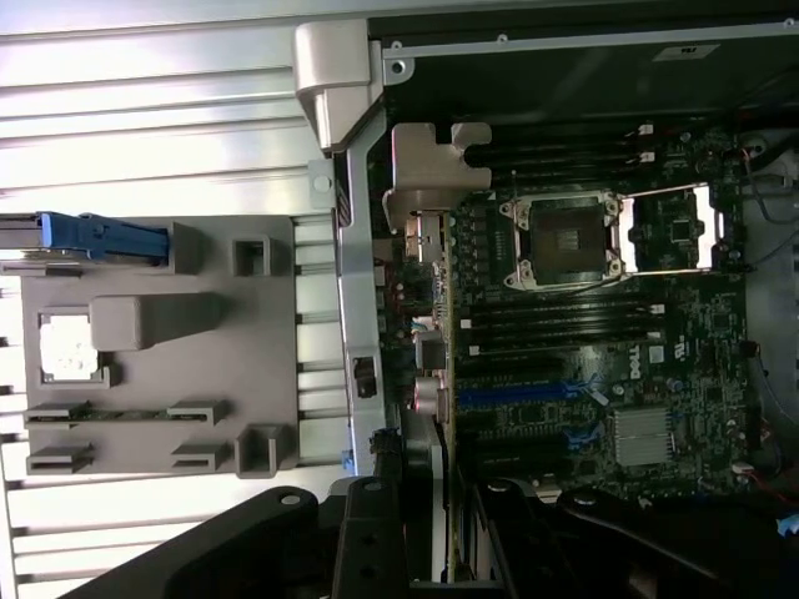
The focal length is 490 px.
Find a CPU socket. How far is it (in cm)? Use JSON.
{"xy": [564, 231], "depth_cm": 38.0}
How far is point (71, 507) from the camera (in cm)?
40.8
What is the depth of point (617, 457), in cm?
38.7
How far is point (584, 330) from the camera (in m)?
0.383
